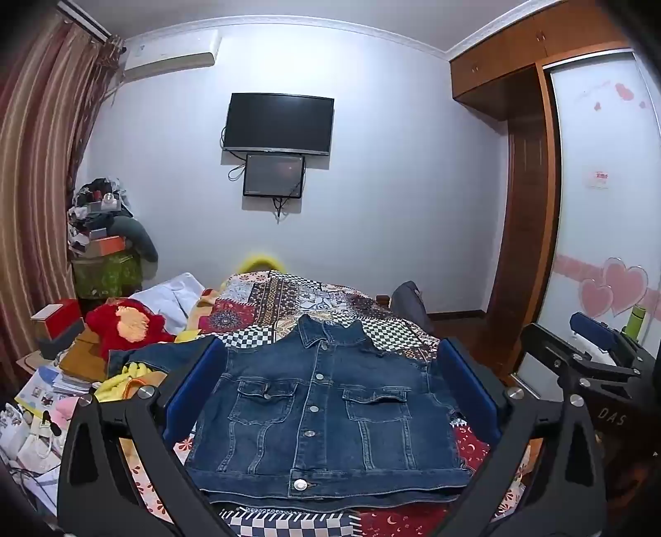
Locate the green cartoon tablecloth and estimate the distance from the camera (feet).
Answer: I can't tell, because I don't see any green cartoon tablecloth.
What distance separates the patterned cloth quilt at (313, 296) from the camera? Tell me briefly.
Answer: I'd say 3.4 feet.
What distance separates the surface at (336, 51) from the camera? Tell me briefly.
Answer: Looks like 4.8 feet.
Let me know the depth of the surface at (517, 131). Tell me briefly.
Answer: Roughly 5.5 feet from the viewpoint.
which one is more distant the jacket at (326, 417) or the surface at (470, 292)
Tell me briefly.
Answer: I'd go with the surface at (470, 292).
